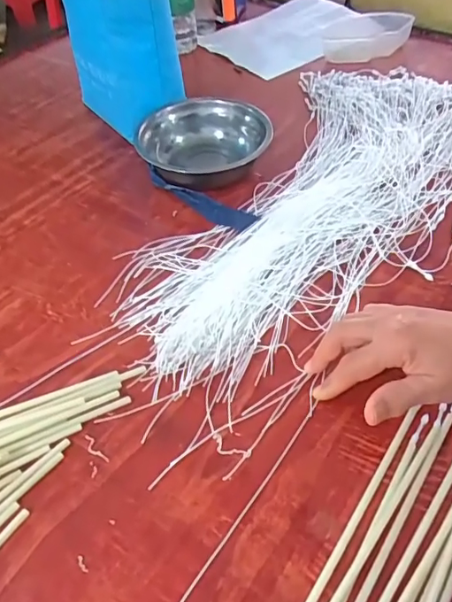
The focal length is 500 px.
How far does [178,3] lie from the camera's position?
796 millimetres

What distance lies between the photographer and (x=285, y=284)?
0.480 m

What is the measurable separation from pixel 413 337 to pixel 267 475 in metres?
0.148

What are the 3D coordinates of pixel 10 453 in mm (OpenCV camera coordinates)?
(-161, 114, 383)

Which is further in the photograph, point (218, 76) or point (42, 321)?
point (218, 76)

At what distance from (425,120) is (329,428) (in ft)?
1.547

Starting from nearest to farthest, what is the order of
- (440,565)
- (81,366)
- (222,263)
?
1. (440,565)
2. (81,366)
3. (222,263)

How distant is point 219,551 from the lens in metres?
0.339

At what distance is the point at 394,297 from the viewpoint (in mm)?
477

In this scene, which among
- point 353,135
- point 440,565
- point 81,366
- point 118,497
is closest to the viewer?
point 440,565

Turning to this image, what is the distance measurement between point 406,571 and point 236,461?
13.5cm

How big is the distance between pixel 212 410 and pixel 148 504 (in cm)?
8.4

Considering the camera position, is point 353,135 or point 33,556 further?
point 353,135

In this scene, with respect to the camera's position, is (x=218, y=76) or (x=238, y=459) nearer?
(x=238, y=459)

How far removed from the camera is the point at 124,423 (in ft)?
1.329

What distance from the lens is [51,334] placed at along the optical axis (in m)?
0.469

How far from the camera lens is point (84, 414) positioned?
40.7cm

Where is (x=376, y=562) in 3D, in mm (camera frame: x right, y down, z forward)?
(99, 173, 325)

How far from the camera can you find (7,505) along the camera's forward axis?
364 mm

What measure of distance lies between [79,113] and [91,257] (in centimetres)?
31.5

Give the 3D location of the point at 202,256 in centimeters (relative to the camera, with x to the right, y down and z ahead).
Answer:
(-2.4, -4.6, 51.9)

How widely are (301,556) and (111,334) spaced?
0.242 metres

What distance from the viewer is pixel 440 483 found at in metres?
0.355
